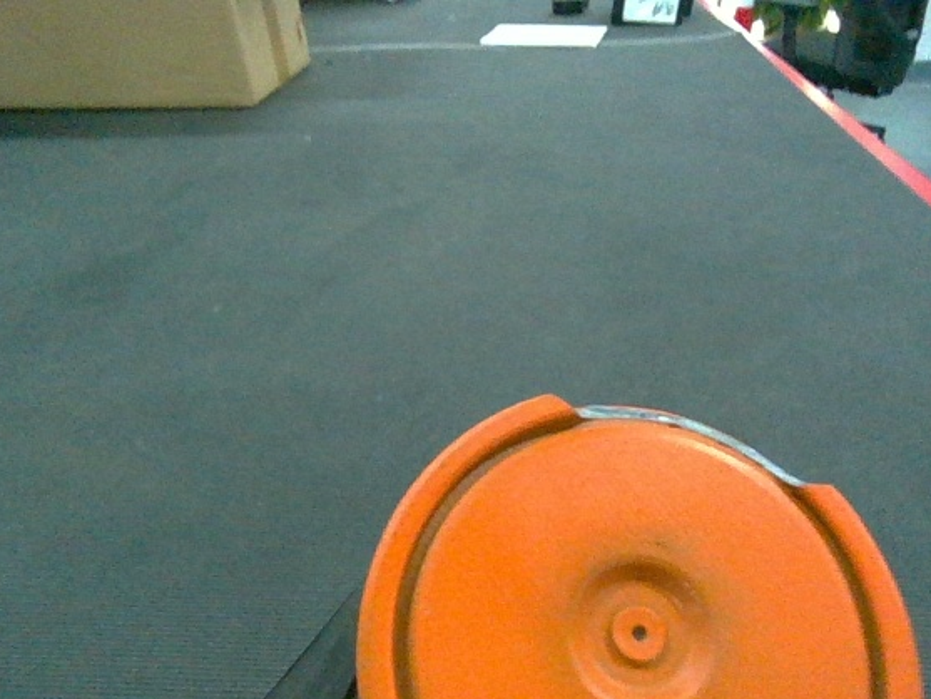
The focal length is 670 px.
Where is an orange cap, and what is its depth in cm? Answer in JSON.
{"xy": [614, 609], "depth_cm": 6.4}
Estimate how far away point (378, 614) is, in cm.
6.5
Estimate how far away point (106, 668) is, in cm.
28.8
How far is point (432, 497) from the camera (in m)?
0.068
